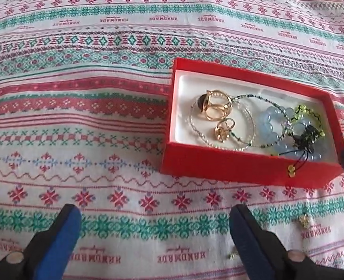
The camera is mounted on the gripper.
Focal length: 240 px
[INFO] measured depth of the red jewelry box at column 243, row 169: 199 millimeters
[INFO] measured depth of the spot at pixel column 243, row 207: 110 millimeters
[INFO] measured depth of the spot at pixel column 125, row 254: 170 millimeters
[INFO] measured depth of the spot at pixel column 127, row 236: 175 millimeters
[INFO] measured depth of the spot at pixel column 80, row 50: 253 millimeters
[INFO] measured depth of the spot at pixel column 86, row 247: 164 millimeters
